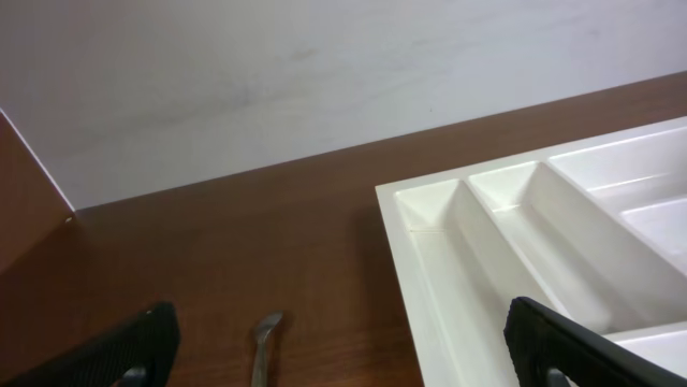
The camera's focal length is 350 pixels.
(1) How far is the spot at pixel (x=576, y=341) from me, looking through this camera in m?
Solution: 0.068 metres
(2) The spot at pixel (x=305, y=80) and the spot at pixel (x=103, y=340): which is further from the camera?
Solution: the spot at pixel (x=305, y=80)
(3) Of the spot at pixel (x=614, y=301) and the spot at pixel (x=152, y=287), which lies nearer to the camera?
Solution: the spot at pixel (x=614, y=301)
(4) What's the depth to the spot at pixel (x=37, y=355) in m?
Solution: 0.354 metres
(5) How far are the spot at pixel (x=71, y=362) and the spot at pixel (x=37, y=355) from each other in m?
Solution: 0.418 metres
